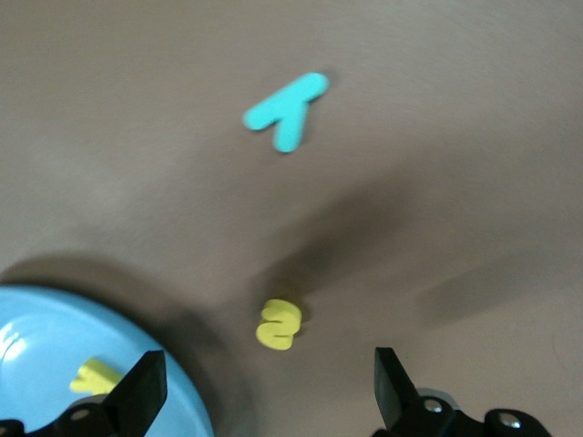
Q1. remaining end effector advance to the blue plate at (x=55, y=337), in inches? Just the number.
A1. 1.5

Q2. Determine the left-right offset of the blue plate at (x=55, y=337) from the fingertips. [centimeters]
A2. 12.9 left

